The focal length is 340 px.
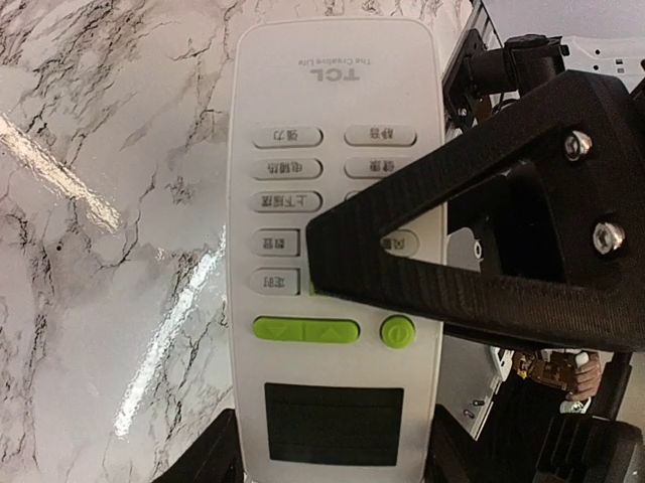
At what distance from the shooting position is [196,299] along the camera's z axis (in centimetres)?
19.6

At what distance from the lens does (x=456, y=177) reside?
0.211 ft

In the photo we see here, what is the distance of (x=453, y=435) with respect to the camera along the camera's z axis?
0.072m

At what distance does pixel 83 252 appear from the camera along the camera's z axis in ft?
0.487

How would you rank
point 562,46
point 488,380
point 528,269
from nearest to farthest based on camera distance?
point 528,269
point 562,46
point 488,380

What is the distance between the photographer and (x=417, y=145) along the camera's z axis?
0.247 feet

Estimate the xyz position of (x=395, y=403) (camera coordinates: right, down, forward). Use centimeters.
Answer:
(1.7, 3.8, 7.8)

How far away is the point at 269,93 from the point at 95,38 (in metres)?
0.151

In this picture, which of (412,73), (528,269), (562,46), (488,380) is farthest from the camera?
(488,380)

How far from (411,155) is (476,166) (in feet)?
0.056

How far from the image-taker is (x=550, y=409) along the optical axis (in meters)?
0.755

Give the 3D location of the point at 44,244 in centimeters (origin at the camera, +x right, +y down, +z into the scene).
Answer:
(-14.7, -0.2, 13.4)

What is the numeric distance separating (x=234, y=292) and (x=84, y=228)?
12.6 cm

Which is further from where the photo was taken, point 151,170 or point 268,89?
point 151,170

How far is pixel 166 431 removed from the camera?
0.184 metres

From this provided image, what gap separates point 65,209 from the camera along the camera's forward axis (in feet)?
0.459

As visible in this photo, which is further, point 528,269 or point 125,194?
point 125,194

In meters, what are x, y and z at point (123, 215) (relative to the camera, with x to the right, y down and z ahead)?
(-0.112, -0.018, 0.162)

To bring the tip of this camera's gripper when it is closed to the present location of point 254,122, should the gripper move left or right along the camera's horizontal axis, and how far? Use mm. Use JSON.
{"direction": "left", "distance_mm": 20}

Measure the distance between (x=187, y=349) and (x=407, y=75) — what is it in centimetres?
19.2

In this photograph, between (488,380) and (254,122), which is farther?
(488,380)

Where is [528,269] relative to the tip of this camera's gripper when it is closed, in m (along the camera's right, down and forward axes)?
(0.070, -0.046, 0.013)

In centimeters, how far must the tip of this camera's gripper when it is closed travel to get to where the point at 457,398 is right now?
46.6

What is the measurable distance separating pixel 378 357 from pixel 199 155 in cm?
16.5

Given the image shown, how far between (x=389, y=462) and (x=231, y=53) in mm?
233

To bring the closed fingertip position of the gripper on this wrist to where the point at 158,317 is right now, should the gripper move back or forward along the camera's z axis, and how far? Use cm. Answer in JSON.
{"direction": "forward", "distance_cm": 8.7}

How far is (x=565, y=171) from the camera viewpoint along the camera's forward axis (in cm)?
6.1
